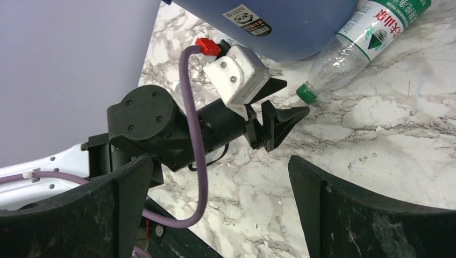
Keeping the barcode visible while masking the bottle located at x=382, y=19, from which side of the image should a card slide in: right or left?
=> Right.
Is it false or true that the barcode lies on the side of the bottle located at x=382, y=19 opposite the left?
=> False.
